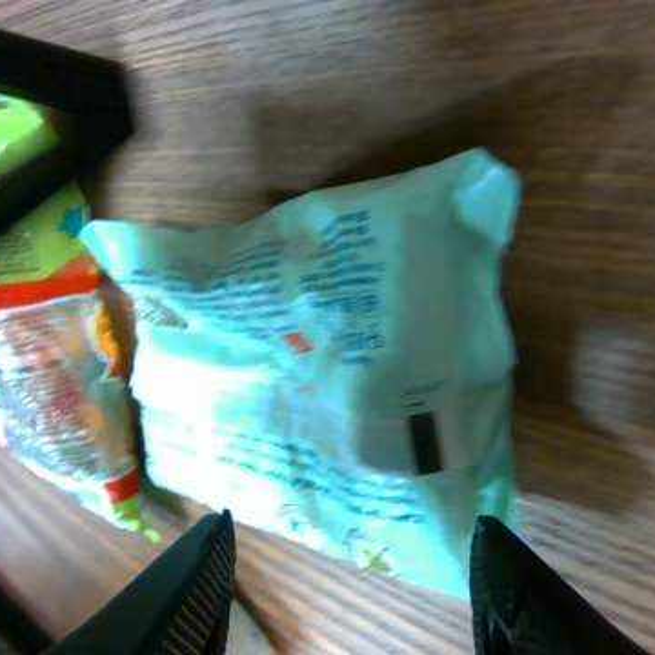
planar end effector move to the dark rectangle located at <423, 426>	right 0.5 in, up 0.6 in
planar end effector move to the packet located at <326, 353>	left 0.2 in, up 0.9 in
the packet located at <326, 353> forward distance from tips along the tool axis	0.9 in
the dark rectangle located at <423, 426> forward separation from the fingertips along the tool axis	0.4 in
